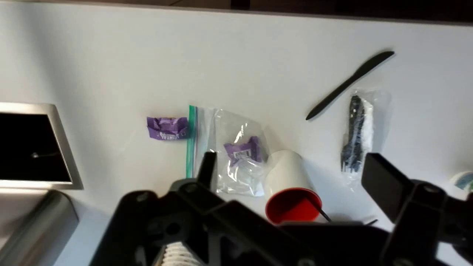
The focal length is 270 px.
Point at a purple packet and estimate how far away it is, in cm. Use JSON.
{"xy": [166, 128], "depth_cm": 47.1}
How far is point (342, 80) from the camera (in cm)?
42.8
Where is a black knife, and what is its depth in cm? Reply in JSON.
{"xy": [381, 56], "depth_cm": 40.3}
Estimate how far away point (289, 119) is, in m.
0.47
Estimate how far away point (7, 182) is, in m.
0.56
